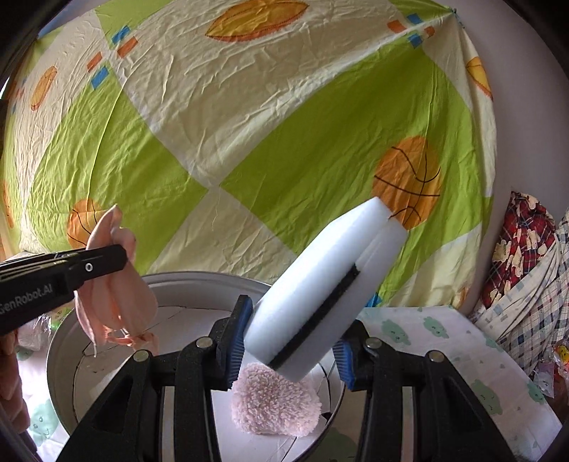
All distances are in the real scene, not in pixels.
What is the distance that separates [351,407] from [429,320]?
25.3cm

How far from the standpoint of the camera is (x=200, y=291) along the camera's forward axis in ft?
0.918

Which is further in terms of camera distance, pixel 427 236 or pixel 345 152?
pixel 427 236

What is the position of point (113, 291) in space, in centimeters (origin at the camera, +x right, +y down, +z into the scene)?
(-12.5, 3.4, 11.8)

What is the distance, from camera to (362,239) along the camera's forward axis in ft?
0.279

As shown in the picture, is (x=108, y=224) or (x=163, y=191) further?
(x=163, y=191)

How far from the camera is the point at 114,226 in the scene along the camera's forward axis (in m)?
0.120

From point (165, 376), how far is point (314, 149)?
11.93 inches

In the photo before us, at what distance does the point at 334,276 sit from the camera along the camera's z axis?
0.083 metres

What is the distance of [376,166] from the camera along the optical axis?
0.974ft

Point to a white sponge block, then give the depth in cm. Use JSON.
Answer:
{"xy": [327, 284], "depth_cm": 8.3}

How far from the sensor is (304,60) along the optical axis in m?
0.228

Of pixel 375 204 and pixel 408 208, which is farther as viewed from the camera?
pixel 408 208

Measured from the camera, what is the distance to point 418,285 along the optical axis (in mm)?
357

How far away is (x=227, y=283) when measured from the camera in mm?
280

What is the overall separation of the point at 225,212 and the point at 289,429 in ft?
0.913

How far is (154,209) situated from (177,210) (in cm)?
4.0

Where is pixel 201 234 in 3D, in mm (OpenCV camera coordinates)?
(-131, -17, 317)
